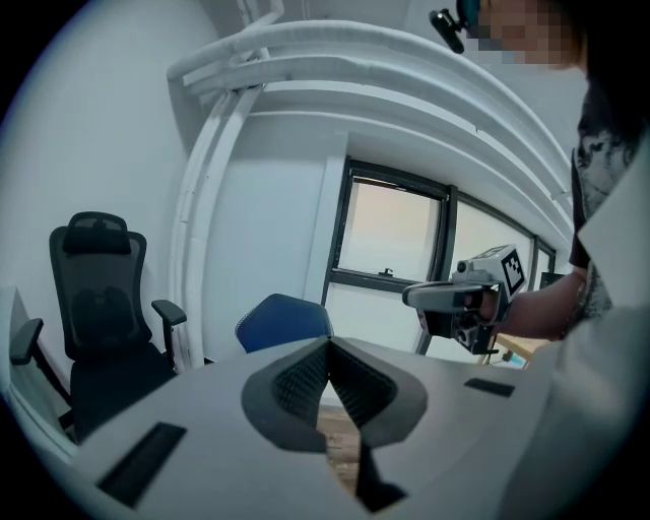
State how much farther from the camera the point at x=388, y=342 is than the point at x=457, y=321.
=> 95.5cm.
Okay, how far behind the blue chair at x=284, y=319 does the point at x=245, y=281 sit?
=> 21.3cm.
I'm trying to figure out if the point at x=386, y=351 or the point at x=245, y=314 is closer to the camera. Which?
=> The point at x=386, y=351.
So how far away from us is the point at x=431, y=218 in this picture?
=> 111.4cm.
How much distance lies between the point at x=245, y=314 and the point at x=245, y=281, point to point?
=> 21.0cm.
